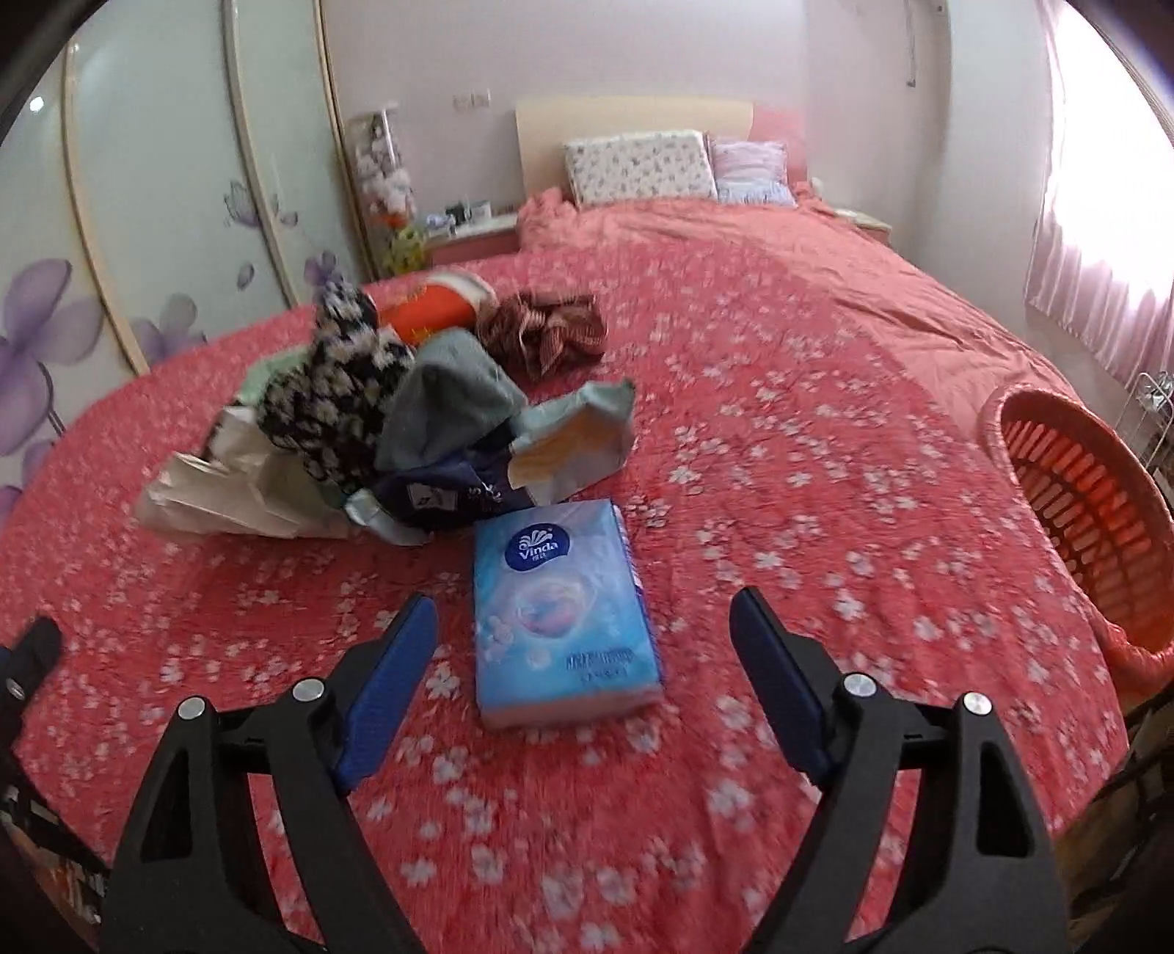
Query: Which object lies further away from the lens, the brown woven scrunchie at (540,332) or the pale plastic bag at (254,488)?
Result: the brown woven scrunchie
Query: What's the torn grey mailer bag at (560,445)'s width? No need to be exact. Don't use digits.
Result: three centimetres
Query: Depth reading at the torn grey mailer bag at (560,445)? No need to be exact. Don't use digits.
Result: sixteen centimetres
Query: Whats the length of the torn grey mailer bag at (560,445)
No need to be exact. Don't use digits.
Result: nine centimetres
Query: How far is the red flowered bedspread at (789,465) from me, looking through this camera? No need to be exact. Don't use digits.
Result: nineteen centimetres
